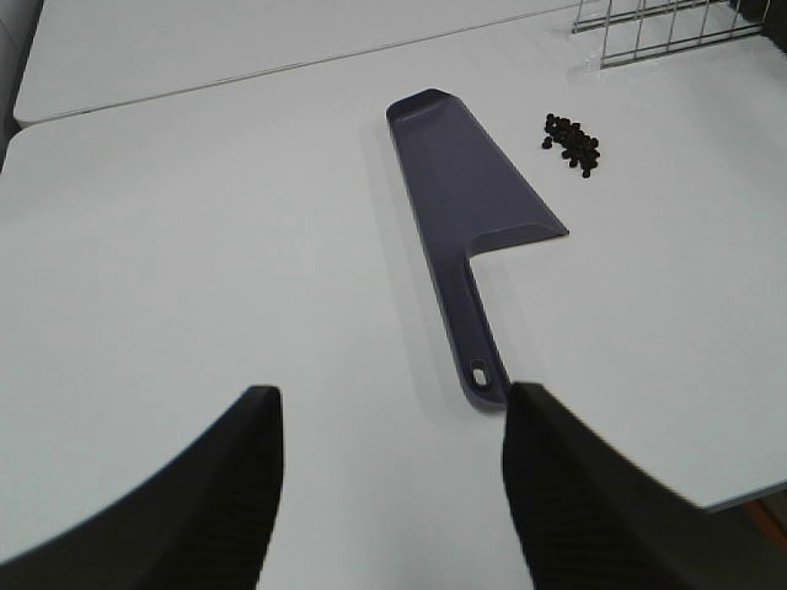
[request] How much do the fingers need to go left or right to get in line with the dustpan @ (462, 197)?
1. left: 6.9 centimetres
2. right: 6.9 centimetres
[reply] 2
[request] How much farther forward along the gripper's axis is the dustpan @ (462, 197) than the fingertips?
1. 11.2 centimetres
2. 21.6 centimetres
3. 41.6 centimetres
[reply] 3
